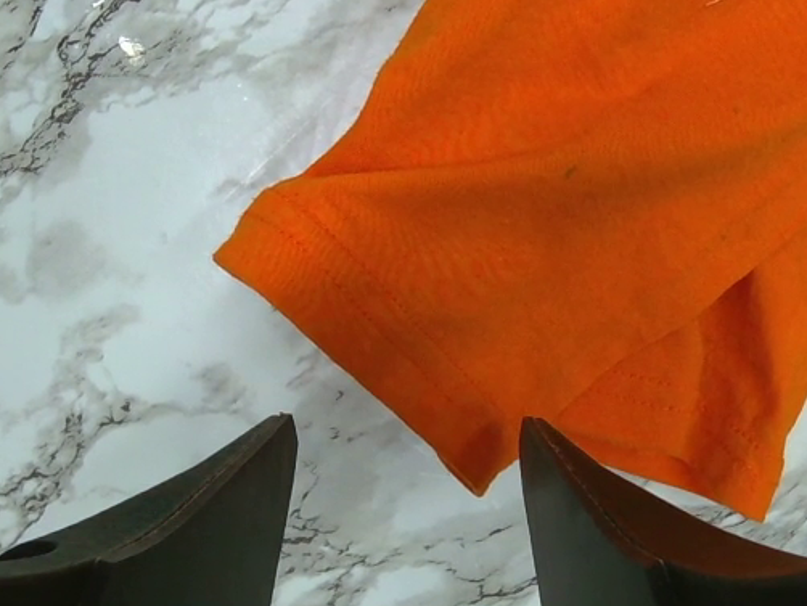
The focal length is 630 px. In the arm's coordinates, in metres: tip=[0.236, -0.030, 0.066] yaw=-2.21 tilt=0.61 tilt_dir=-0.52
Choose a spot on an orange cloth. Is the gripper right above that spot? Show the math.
Orange cloth: at (619, 187)
Going straight down, the gripper lands at: (406, 416)
Gap right in the picture: about 0.050 m
Gap up in the picture: about 0.056 m
Picture right, in the arm's axes = (cos(yaw), sin(yaw)) = (cos(-2.21), sin(-2.21)) = (-0.597, -0.803)
Picture up, in the arm's axes = (-sin(yaw), cos(yaw)) = (0.803, -0.597)
Move = gap right * picture right + gap up * picture up = 0.050 * (-0.597, -0.803) + 0.056 * (0.803, -0.597) = (0.015, -0.074) m
Target = tip + move = (0.236, -0.030) + (0.015, -0.074) = (0.251, -0.104) m
Length of the move = sqrt(0.015^2 + (-0.074)^2) = 0.076 m
Lined up (within 0.02 m)? 0.076 >= 0.02, so no
